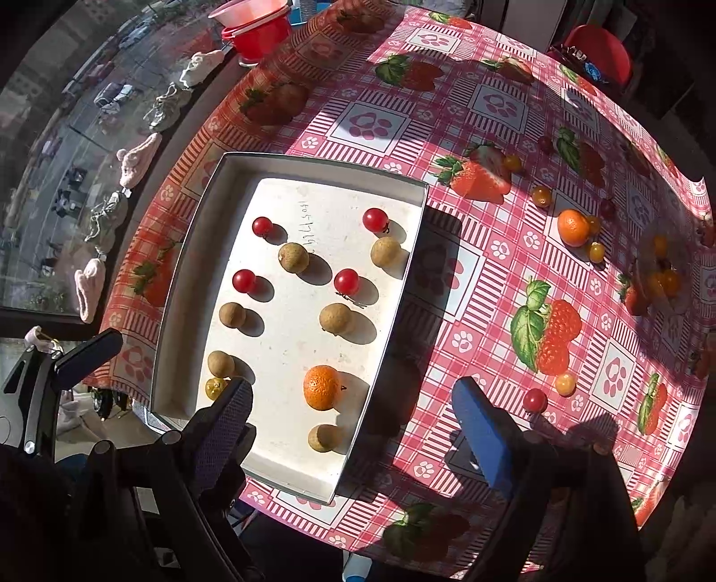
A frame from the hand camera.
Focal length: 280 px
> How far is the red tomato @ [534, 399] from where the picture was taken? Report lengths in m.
The camera is 0.198 m from the red tomato @ [534, 399].
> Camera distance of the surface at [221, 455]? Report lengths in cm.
Roughly 7.9 cm from the viewpoint.
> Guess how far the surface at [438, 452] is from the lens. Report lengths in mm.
Approximately 221 mm.
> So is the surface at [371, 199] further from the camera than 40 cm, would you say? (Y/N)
N.
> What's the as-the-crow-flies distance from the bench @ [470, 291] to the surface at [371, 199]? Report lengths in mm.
Close to 125 mm.
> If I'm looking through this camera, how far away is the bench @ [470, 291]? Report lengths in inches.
Maybe 9.1 in.
